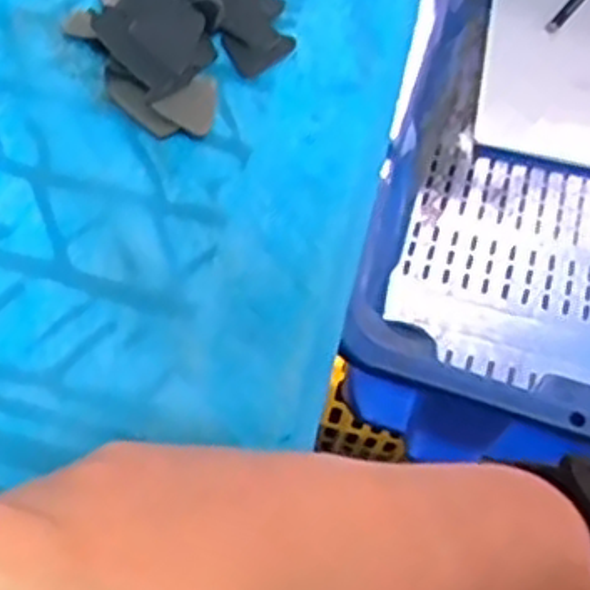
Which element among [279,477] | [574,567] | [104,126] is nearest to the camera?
[279,477]

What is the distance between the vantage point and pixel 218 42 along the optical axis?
0.416 meters

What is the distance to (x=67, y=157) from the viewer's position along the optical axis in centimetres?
38.2

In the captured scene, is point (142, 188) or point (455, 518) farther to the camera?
point (142, 188)

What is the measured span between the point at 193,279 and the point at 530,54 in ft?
2.263

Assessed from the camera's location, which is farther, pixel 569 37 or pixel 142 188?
pixel 569 37

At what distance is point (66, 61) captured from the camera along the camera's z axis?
404 mm

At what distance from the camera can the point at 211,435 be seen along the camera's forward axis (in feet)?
1.049

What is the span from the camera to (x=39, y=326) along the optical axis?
1.121 feet

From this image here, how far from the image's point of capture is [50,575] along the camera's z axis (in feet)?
0.638

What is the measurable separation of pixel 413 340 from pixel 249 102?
9.38 inches

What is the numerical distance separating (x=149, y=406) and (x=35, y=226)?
8.7cm

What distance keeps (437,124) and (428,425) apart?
363mm

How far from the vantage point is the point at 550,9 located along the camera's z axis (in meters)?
0.999

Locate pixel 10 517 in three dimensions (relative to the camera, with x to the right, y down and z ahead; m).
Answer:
(-0.058, 0.045, 0.202)

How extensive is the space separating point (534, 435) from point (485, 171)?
0.348 metres

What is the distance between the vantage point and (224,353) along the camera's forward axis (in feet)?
1.115

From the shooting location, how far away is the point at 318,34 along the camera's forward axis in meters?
0.427

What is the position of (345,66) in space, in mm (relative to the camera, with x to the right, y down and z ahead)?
(21, -97, 417)

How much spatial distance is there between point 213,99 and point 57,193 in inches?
2.90

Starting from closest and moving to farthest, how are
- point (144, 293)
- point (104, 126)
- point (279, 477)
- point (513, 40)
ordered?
point (279, 477) < point (144, 293) < point (104, 126) < point (513, 40)

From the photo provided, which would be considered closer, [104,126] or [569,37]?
[104,126]

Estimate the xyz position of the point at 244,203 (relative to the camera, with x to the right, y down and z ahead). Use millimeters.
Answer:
(-19, -35, 375)
